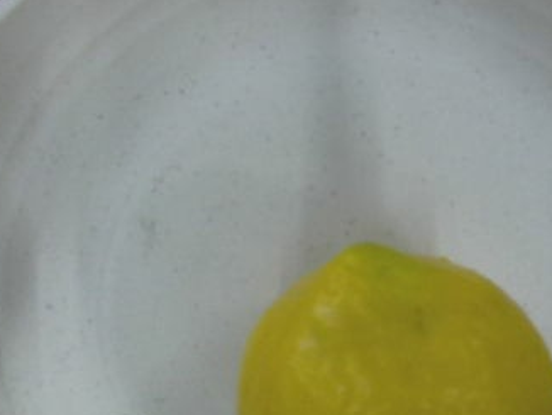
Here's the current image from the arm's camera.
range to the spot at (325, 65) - 18 cm
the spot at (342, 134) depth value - 18 cm
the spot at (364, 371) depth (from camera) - 16 cm
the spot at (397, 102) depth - 18 cm
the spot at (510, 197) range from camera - 18 cm
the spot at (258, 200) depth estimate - 18 cm
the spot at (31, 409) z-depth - 19 cm
